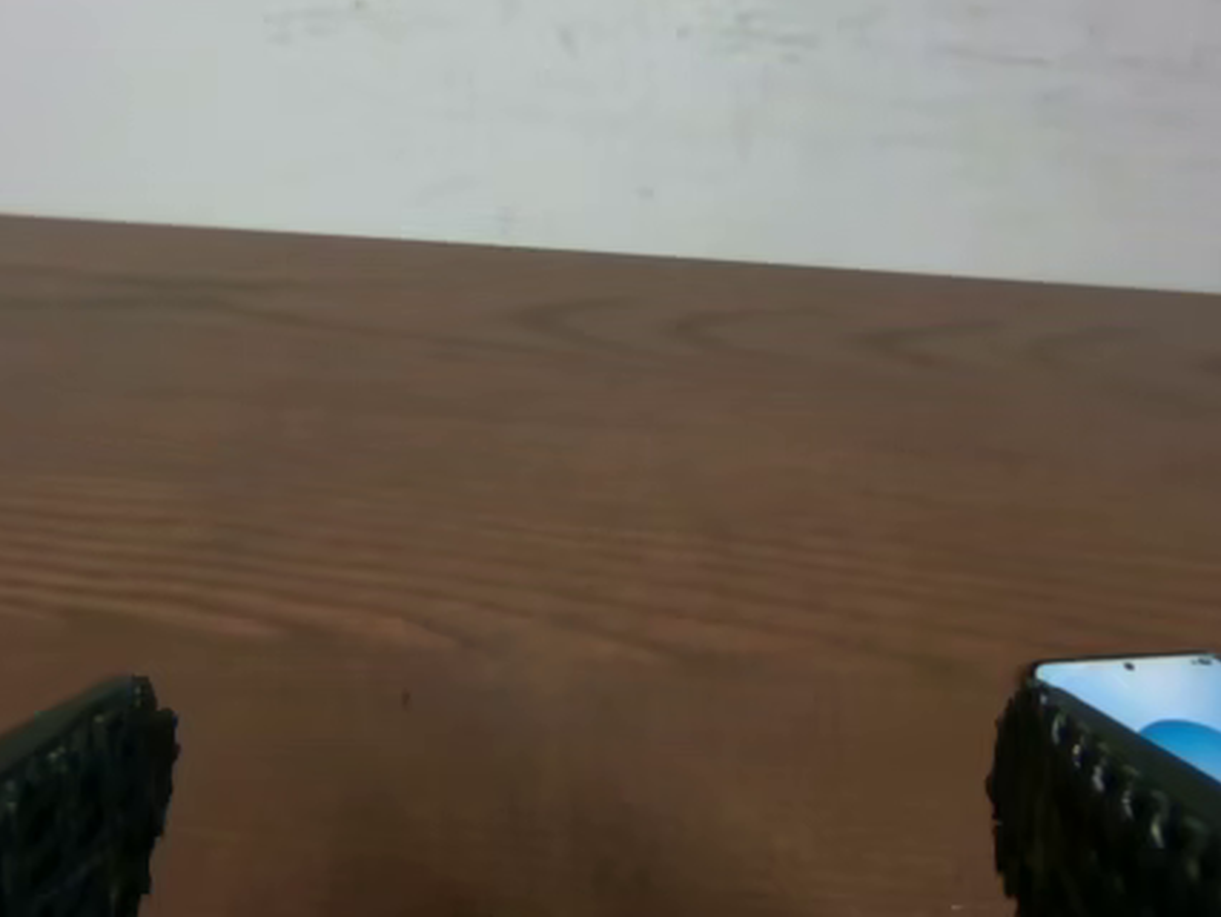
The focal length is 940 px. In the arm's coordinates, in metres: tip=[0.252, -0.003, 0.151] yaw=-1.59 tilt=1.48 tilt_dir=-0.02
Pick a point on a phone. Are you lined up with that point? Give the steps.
Phone: pixel (1179, 700)
Going straight down, the gripper lands: below the image
Offset right in the image ≈ 0.204 m
Offset up in the image ≈ 0.147 m
Image right, in the arm's axes = (cos(yaw), sin(yaw)) = (cos(-1.59), sin(-1.59)) = (-0.019, -1.000)
Image up, in the arm's axes = (-sin(yaw), cos(yaw)) = (1.000, -0.019)
Move = offset right * image right + offset up * image up = 0.204 * (-0.019, -1.000) + 0.147 * (1.000, -0.019) = (0.143, -0.207) m
Goal = tip + move = (0.252, -0.003) + (0.143, -0.207) = (0.395, -0.210) m
Distance to move = sqrt(0.143^2 + (-0.207)^2) = 0.252 m
Lined up (within 0.02 m)? 0.252 >= 0.02, so no
